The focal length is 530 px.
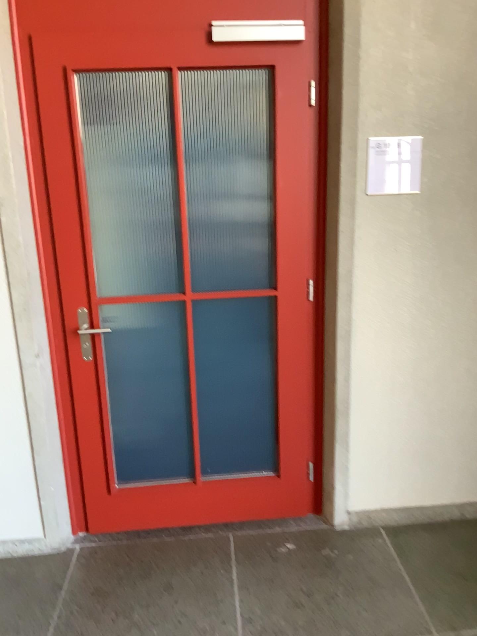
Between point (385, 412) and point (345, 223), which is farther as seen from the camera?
point (385, 412)

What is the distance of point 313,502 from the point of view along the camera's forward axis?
8.21 ft

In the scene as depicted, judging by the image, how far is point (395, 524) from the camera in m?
2.44

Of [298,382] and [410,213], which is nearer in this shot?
[410,213]

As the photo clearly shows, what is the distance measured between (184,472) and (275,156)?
145 centimetres

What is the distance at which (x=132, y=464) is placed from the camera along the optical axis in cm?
242

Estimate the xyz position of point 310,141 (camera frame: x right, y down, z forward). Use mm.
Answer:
(290, -672, 2098)

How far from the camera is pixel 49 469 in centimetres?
227

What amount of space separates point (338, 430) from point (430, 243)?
893 mm

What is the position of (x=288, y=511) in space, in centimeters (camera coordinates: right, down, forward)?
(24, 95, 250)

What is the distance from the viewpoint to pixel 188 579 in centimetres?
216

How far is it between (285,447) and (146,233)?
148 centimetres

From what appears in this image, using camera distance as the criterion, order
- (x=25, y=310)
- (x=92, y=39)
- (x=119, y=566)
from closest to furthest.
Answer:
(x=92, y=39)
(x=25, y=310)
(x=119, y=566)

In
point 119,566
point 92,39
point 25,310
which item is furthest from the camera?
point 119,566

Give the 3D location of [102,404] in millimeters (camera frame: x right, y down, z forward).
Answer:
(-587, 407, 2291)

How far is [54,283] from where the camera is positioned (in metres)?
2.15

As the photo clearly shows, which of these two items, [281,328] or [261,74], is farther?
[281,328]

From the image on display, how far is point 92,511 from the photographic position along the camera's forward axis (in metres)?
2.43

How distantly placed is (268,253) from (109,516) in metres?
1.41

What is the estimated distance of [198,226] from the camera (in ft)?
7.15

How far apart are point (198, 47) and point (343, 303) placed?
3.75ft

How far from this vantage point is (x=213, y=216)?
2.17m

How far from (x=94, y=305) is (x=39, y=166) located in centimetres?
57
